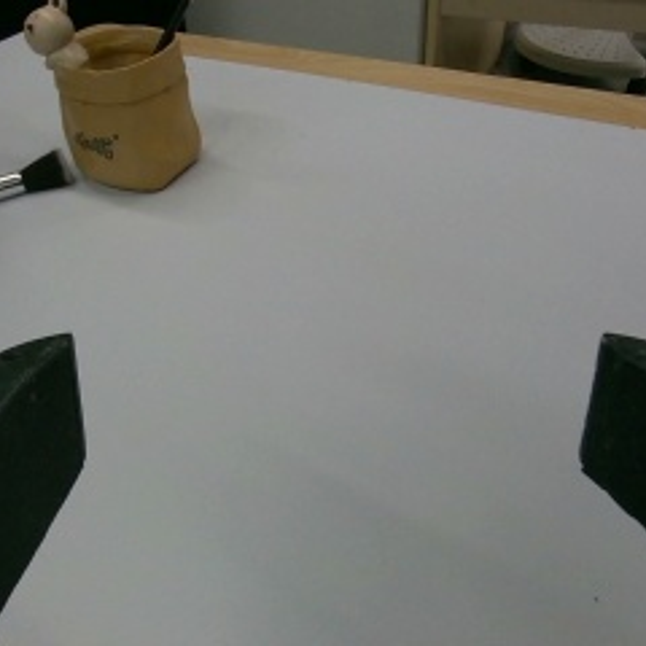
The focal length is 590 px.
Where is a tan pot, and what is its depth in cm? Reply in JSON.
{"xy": [130, 127], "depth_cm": 33.4}
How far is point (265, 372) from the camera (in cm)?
24.9
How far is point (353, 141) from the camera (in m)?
0.39
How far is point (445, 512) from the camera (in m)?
0.20
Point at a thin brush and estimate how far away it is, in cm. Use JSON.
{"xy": [44, 176], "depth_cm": 37.5}
